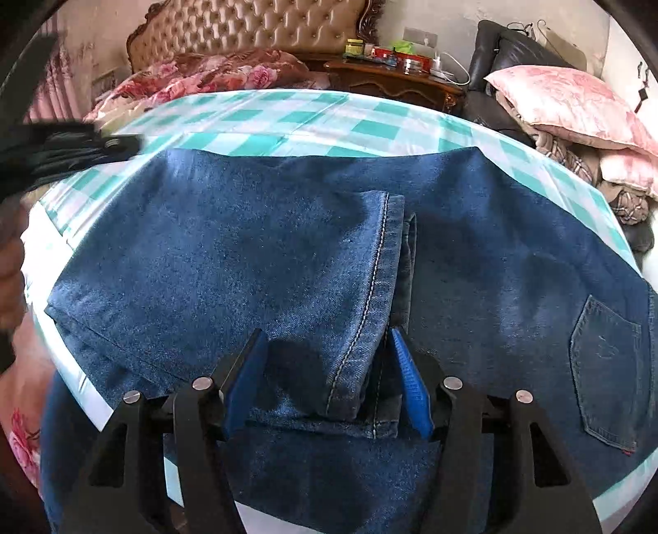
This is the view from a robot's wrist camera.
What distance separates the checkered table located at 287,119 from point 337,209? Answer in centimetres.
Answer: 24.4 cm
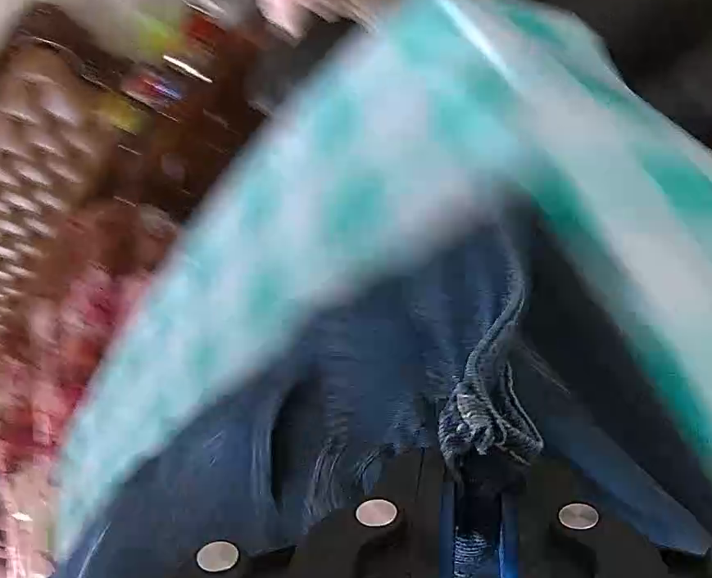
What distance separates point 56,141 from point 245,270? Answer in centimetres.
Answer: 129.3 cm
